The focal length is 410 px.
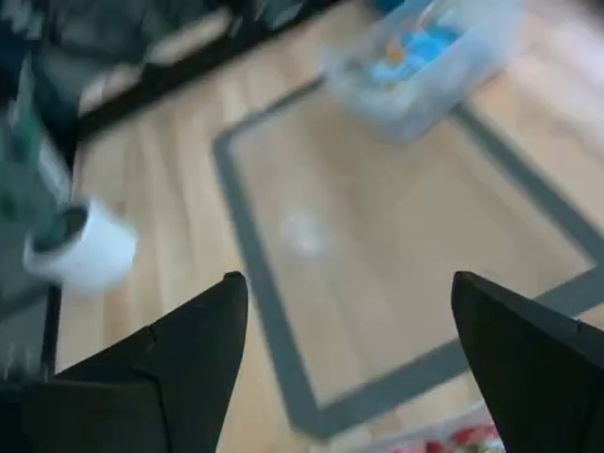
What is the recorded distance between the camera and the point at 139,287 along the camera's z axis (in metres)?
0.482

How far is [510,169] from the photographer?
37.9 centimetres

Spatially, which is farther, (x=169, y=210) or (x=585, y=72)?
(x=169, y=210)

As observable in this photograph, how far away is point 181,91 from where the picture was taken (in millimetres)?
689

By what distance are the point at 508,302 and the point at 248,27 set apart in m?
0.674

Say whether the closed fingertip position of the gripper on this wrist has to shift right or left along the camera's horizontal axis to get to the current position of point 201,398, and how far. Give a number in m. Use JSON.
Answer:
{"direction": "left", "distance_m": 0.034}

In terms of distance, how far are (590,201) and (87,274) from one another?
0.512 metres

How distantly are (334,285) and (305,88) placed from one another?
307mm

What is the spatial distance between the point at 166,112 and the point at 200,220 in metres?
0.263

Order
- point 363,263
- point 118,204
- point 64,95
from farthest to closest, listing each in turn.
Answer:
1. point 64,95
2. point 118,204
3. point 363,263

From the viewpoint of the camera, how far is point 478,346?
9.2 centimetres

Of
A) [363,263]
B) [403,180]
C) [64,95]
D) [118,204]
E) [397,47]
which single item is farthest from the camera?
[64,95]

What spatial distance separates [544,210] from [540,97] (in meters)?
0.141

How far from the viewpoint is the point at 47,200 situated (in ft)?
1.440

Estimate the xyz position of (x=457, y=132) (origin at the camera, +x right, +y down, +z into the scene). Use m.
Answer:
(0.165, -0.100, 0.426)

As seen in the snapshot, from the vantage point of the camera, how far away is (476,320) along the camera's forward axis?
0.303 feet

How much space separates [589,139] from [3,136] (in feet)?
1.894

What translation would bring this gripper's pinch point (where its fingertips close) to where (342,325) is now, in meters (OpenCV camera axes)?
(0.021, 0.070, 0.254)

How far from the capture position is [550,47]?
0.439m

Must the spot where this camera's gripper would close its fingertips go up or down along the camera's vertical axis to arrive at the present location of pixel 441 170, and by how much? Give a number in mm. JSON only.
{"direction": "up", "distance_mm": 75}

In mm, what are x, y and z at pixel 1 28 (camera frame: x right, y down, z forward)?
(-398, -263, 556)

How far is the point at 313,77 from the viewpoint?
0.575m

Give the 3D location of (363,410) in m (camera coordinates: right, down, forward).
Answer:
(0.048, 0.144, 0.318)

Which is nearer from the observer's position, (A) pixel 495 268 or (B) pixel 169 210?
(A) pixel 495 268

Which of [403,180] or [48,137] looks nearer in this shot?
[403,180]

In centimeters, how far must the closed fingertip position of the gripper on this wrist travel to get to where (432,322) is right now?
25.0

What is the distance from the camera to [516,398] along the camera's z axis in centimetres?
7.8
